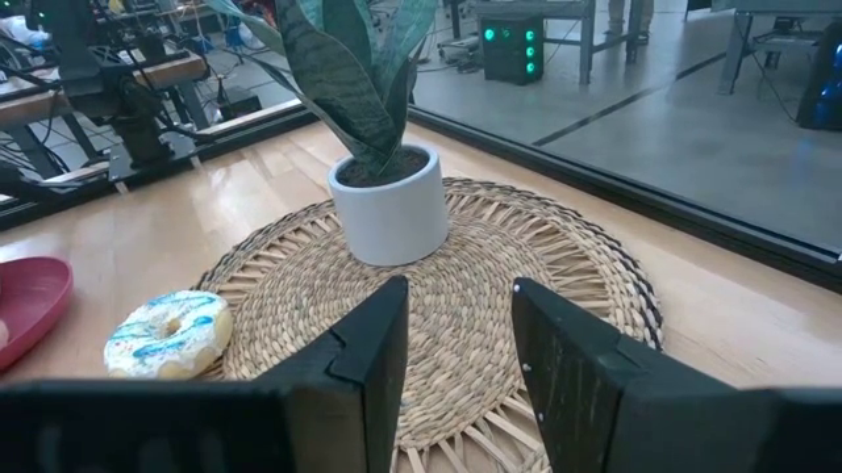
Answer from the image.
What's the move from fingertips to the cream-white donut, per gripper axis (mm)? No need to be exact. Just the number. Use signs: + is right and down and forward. -183, +115, +150
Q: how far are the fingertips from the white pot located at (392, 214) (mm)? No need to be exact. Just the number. 235
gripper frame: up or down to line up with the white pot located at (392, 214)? down
